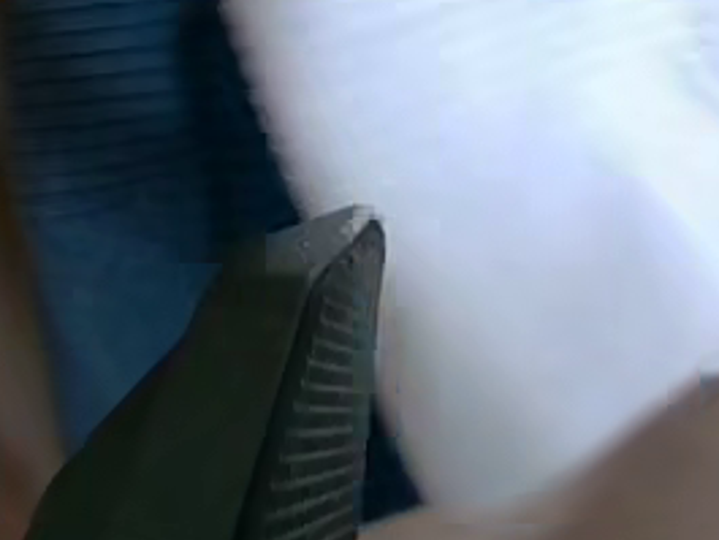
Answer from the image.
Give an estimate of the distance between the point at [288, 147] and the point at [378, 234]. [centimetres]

2.4 cm

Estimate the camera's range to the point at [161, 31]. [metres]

0.134 m

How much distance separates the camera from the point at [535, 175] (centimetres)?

14.4 cm

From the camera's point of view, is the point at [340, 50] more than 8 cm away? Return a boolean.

true

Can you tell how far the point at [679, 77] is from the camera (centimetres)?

15.2 cm

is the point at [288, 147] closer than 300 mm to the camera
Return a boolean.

true

